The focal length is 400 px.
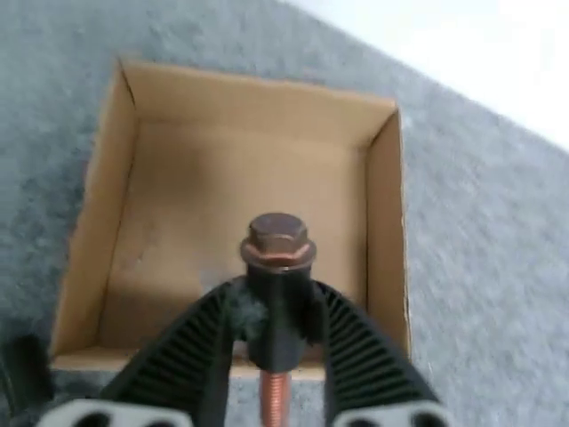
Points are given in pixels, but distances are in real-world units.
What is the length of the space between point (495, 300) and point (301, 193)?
144mm

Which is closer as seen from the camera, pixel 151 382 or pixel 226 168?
pixel 151 382

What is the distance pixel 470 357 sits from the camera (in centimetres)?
24.7

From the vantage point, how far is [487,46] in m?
0.270

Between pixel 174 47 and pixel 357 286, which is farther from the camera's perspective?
pixel 174 47

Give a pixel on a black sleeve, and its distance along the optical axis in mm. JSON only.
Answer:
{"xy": [281, 331], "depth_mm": 114}

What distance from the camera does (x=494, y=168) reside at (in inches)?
11.63

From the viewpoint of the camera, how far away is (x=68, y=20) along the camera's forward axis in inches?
10.80

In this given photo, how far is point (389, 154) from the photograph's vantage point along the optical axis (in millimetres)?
244

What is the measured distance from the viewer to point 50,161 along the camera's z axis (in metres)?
0.243

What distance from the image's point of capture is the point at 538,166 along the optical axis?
0.302m

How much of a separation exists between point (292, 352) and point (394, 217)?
0.131 m

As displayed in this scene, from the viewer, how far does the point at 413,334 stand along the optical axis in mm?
245

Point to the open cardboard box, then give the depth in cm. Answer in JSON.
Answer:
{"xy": [115, 168], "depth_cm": 22.0}

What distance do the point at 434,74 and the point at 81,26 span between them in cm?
25.6

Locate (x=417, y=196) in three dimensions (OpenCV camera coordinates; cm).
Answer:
(8.6, -1.2, 27.7)

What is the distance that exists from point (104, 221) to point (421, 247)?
0.631 ft

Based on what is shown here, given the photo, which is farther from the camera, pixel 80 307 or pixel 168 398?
pixel 80 307

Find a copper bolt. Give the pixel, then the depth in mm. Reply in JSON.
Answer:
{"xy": [279, 240], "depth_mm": 107}

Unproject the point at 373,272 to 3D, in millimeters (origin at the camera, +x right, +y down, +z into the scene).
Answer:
(49, 36, 243)
